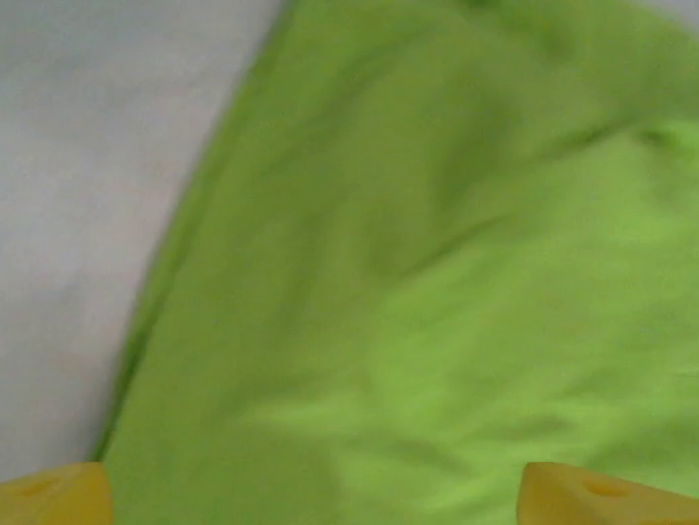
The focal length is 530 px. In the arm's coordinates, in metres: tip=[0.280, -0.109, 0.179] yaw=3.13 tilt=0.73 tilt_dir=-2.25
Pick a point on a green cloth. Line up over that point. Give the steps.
Green cloth: at (450, 263)
Where the gripper would land: (147, 409)
Gap right in the picture ~ 0.127 m
Gap up in the picture ~ 0.061 m
Picture right, in the arm's axes = (cos(yaw), sin(yaw)) = (cos(3.13), sin(3.13)) = (-1.000, 0.012)
Picture up, in the arm's axes = (-sin(yaw), cos(yaw)) = (-0.012, -1.000)
Move = gap right * picture right + gap up * picture up = 0.127 * (-1.000, 0.012) + 0.061 * (-0.012, -1.000) = (-0.128, -0.059) m
Target = tip + move = (0.280, -0.109) + (-0.128, -0.059) = (0.152, -0.168) m
Length of the move = sqrt((-0.128)**2 + (-0.059)**2) = 0.141 m
Already lined up (within 0.02 m)? 0.141 >= 0.02, so no
